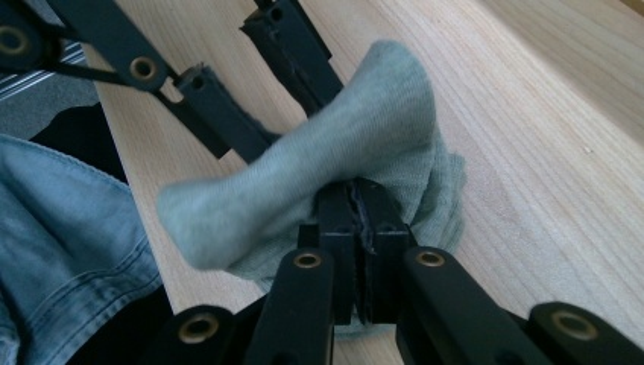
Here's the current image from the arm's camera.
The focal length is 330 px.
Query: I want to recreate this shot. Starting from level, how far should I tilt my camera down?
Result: 68°.
